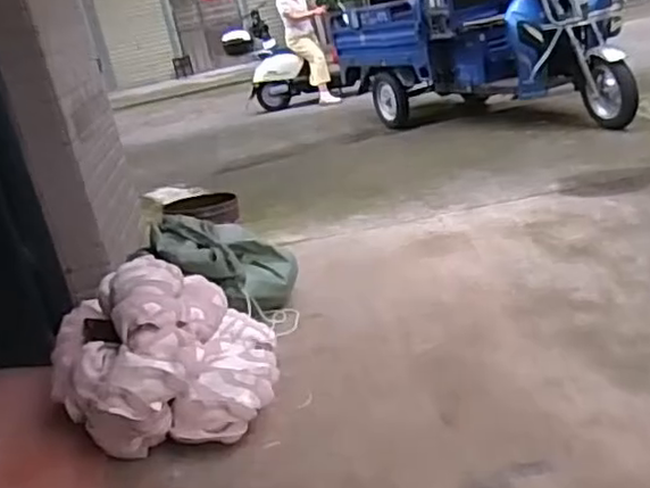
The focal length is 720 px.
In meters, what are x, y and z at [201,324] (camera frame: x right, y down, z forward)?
(-0.318, 0.208, 1.869)

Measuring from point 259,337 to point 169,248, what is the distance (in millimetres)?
428

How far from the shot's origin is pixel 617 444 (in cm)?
148.7

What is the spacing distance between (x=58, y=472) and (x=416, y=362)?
3.202 ft

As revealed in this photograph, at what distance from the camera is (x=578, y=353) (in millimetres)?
1951

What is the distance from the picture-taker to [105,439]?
1.760 meters

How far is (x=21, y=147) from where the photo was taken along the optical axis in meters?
2.204

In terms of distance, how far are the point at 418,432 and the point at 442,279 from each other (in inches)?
39.86

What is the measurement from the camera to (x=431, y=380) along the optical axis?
1978mm

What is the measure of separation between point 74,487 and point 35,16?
1303 millimetres

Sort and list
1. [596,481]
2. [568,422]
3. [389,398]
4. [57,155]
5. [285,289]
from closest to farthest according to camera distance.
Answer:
1. [596,481]
2. [568,422]
3. [389,398]
4. [57,155]
5. [285,289]

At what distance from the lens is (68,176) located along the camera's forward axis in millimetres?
2233

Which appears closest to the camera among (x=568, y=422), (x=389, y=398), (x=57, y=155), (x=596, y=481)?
(x=596, y=481)

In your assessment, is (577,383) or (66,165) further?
(66,165)

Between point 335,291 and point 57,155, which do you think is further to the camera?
point 335,291

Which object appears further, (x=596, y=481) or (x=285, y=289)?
(x=285, y=289)

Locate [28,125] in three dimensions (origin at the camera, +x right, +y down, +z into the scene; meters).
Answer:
(-0.875, -0.350, 2.139)

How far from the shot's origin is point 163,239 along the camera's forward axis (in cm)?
232.5

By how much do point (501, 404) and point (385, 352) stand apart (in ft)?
1.317

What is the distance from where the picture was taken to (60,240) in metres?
2.268

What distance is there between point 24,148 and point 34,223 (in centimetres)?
31.2

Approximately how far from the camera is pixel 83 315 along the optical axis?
1958 millimetres

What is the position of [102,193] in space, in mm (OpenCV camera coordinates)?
(-741, -167, 2411)
